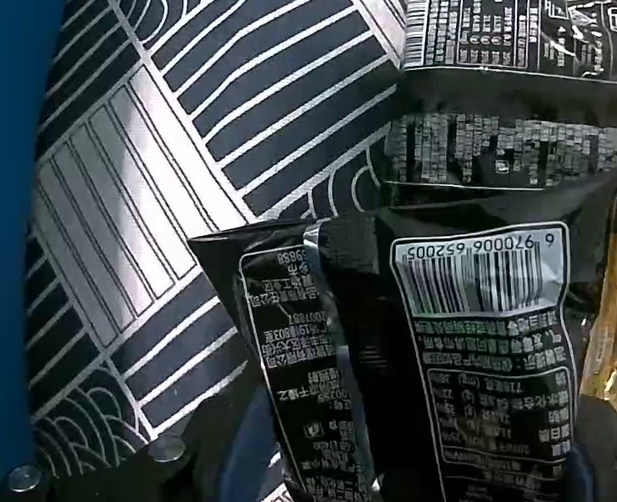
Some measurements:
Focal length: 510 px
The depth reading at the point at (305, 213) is 16.3 centimetres.
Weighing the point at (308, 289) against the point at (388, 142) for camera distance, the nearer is the point at (308, 289).
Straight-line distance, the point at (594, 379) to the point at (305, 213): 11.5 centimetres.
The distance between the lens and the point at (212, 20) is 16.1 centimetres.
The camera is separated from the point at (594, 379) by 15.5 centimetres.
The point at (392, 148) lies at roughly 15.6 centimetres from the camera.
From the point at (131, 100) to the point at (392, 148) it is 9.3 centimetres.
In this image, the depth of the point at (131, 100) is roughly 16.8 centimetres.
